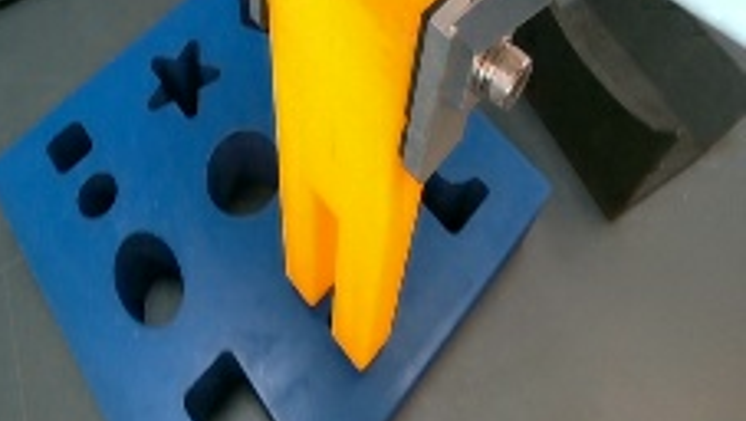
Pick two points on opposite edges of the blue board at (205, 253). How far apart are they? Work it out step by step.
True span ≈ 23.9 cm
Edge pixels: (36, 126), (401, 400)
Apparent span = √((401 − 36)² + (400 − 126)²) = 456 px
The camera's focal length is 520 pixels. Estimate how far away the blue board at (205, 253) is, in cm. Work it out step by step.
Depth = focal length × true span / apparent span = 520 × 23.9 / 456 = 27.3 cm
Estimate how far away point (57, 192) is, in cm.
28.8
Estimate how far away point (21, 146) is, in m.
0.301
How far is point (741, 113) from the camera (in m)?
0.320
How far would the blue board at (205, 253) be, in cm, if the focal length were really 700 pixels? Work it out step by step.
Depth = focal length × true span / apparent span = 700 × 23.9 / 456 = 36.7 cm
